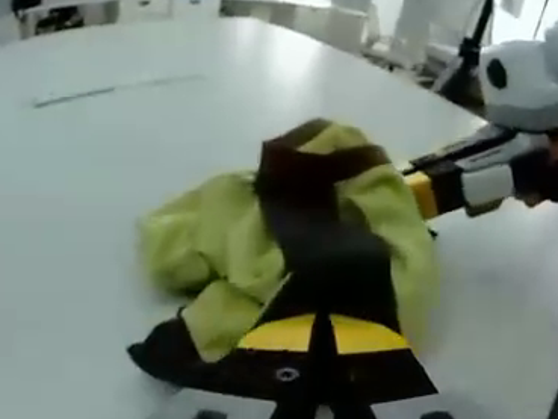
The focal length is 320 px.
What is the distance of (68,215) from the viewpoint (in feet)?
0.684

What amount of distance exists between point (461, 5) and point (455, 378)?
14.990 ft

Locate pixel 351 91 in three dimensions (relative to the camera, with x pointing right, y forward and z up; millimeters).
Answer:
(121, 508, 200)

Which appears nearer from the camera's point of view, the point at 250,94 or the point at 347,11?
the point at 250,94

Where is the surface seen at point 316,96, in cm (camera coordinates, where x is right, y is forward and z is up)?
(5.5, 46.1, 17.1)

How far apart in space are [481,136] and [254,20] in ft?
3.313

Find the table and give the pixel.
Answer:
[5, 218]

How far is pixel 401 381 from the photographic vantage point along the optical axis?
69mm

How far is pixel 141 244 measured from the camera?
7.95 inches

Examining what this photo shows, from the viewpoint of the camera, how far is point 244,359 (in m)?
0.085

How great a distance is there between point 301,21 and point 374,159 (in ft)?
9.837

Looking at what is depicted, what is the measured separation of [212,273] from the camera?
167mm

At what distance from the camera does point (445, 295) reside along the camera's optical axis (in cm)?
20.1

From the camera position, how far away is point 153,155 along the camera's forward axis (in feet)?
0.929

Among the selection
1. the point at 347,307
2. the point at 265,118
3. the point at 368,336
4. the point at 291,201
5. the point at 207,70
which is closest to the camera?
the point at 368,336

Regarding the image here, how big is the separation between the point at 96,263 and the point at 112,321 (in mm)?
45

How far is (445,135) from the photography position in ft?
1.414

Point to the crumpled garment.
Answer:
(307, 241)

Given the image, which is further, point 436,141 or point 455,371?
point 436,141
